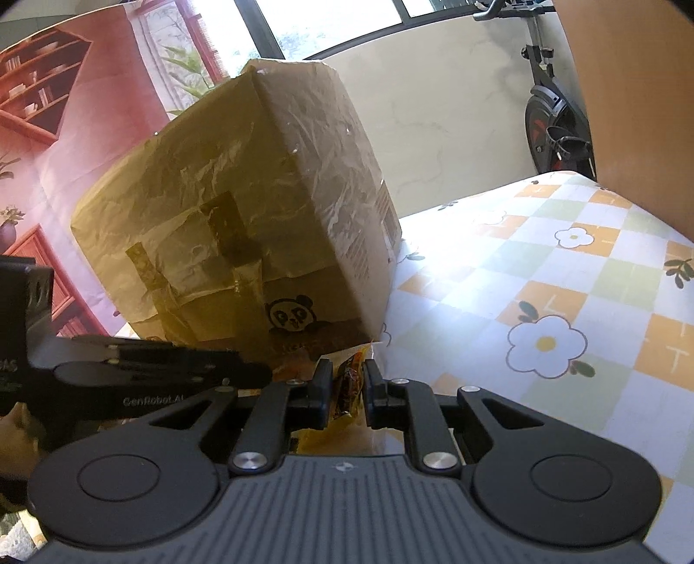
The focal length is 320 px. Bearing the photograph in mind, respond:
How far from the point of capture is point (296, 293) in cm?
22.1

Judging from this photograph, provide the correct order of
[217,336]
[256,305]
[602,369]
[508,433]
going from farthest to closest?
[217,336] → [256,305] → [602,369] → [508,433]

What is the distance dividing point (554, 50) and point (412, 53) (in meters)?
0.680

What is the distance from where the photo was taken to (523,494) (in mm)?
41

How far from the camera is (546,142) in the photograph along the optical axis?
98.7cm

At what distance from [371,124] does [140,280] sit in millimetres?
1453

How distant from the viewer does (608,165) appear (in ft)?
1.027

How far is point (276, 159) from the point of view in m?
0.170

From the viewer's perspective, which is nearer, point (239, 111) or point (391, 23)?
point (239, 111)

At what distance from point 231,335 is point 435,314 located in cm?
17.1

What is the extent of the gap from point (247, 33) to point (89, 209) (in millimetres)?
1767

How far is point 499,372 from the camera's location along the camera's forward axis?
0.582 ft

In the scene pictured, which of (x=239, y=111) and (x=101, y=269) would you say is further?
(x=101, y=269)

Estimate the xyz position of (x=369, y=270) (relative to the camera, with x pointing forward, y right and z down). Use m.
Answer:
(0.251, 0.019, -0.013)

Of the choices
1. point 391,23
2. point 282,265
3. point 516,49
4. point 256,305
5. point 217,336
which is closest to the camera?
point 282,265

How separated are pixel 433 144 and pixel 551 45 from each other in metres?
0.796

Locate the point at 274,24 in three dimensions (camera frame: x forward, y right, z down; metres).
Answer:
(1.303, -0.379, -1.432)

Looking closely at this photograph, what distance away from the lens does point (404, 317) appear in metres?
0.264

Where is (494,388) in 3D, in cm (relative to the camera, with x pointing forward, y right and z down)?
(17.0, 8.8, 6.0)

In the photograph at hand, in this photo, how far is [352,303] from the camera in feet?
0.717

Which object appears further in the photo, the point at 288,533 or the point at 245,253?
the point at 245,253

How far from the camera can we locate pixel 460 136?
1.389 metres

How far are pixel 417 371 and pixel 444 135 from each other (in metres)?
1.500
